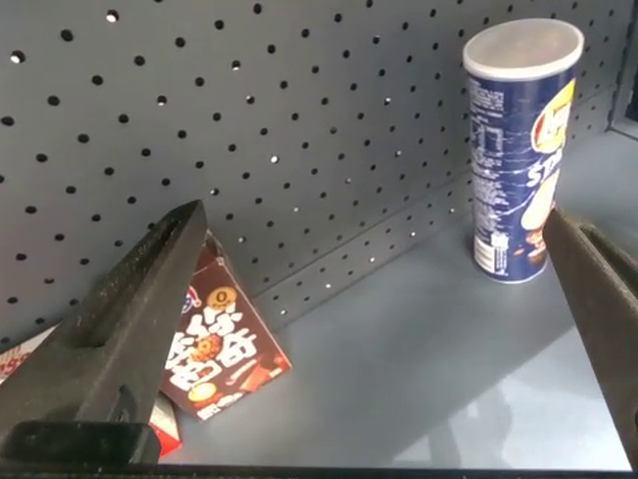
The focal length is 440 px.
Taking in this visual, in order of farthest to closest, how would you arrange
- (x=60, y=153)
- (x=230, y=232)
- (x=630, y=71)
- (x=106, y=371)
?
(x=630, y=71) → (x=230, y=232) → (x=60, y=153) → (x=106, y=371)

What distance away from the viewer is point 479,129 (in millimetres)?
292

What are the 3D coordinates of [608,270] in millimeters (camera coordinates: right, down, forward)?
(65, 7, 94)

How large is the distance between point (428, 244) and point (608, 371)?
35.6 cm

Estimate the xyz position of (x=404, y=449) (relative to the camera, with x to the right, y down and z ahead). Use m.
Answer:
(0.062, 0.152, 0.309)

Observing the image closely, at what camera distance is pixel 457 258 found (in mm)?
424

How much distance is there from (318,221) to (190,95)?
14.7cm

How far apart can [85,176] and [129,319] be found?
0.212 m

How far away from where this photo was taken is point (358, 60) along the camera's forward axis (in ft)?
0.995

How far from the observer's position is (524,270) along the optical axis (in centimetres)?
37.3

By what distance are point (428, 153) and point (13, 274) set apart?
0.322 meters

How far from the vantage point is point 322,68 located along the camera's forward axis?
29.4 cm

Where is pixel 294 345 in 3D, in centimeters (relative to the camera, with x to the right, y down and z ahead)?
(-2.2, 9.7, 40.0)

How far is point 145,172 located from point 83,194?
38mm

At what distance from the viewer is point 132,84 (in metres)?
0.248

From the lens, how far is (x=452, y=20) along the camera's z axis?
32.1cm

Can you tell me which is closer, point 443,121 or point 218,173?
point 218,173

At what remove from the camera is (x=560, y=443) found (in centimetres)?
28.5

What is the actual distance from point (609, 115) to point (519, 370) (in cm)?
34.7

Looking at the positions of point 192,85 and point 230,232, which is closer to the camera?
point 192,85

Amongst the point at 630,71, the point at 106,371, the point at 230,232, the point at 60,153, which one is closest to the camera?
the point at 106,371

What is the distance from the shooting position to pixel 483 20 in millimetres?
335

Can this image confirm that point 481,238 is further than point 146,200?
Yes
